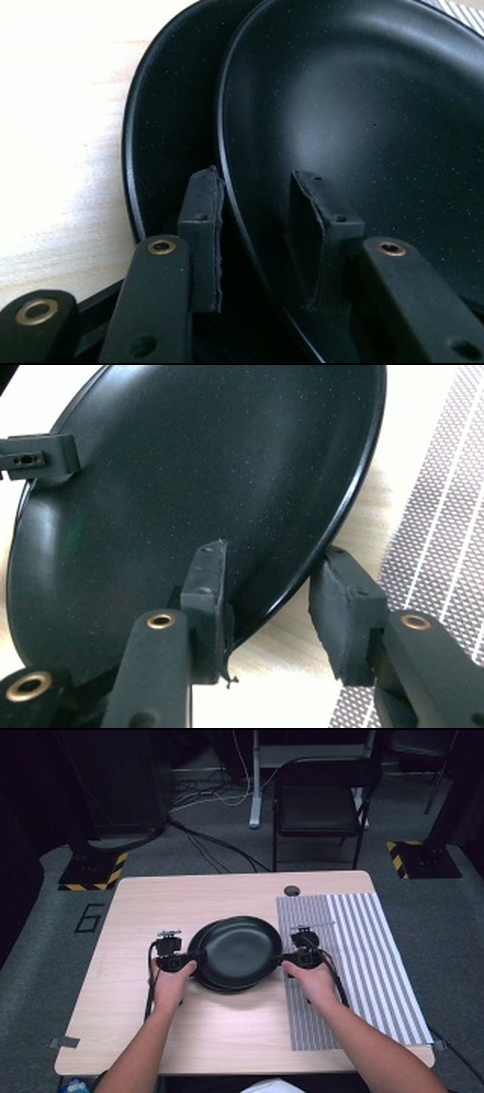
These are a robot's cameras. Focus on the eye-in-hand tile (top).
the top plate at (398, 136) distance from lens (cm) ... 17.7
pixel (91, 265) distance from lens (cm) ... 11.4
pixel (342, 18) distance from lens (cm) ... 17.9
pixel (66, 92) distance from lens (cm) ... 13.7
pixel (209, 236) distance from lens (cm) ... 7.5
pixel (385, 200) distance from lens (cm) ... 16.0
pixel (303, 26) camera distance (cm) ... 16.7
